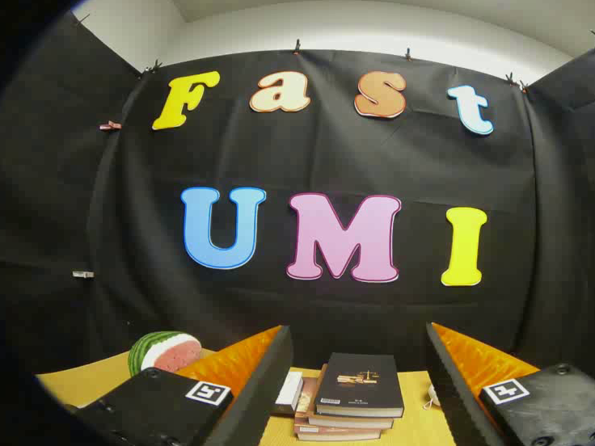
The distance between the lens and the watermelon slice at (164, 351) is 571 mm.
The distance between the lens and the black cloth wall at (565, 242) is 597 mm.
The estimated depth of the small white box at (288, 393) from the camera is 472 mm.
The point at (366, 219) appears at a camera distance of 830 mm.
